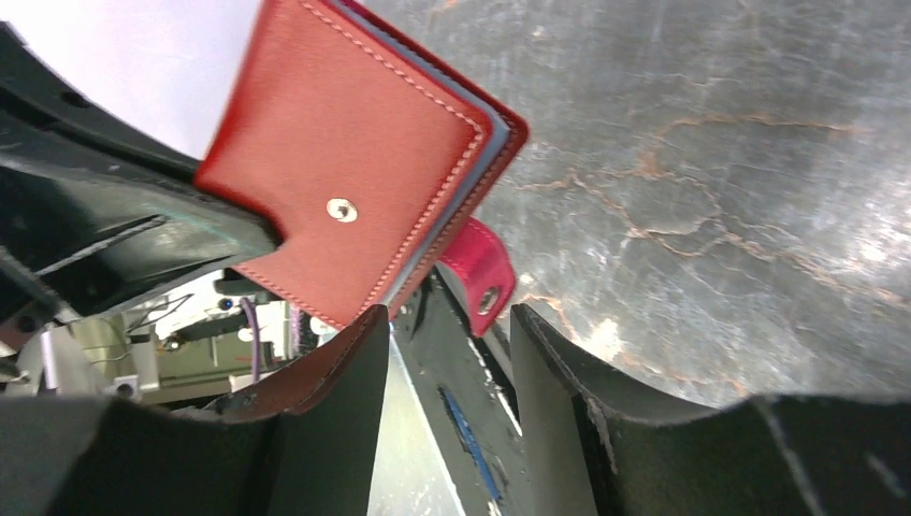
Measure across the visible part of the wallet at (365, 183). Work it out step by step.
Real size ≈ 7.6 cm
Edges: (234, 91), (449, 243)
Apparent size = √((449 − 234)² + (243 − 91)²) = 263 px
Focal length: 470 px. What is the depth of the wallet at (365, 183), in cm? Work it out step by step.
Distance from the camera = focal length × real size / apparent size = 470 × 7.6 / 263 = 13.6 cm
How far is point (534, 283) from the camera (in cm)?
25.6
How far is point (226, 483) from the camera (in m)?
0.050
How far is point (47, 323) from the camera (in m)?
0.163
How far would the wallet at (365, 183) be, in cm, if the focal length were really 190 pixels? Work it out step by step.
Distance from the camera = focal length × real size / apparent size = 190 × 7.6 / 263 = 5.5 cm
